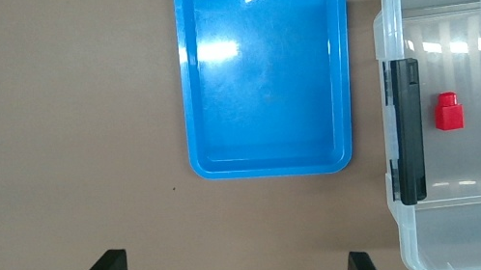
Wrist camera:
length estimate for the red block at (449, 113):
5.9 cm
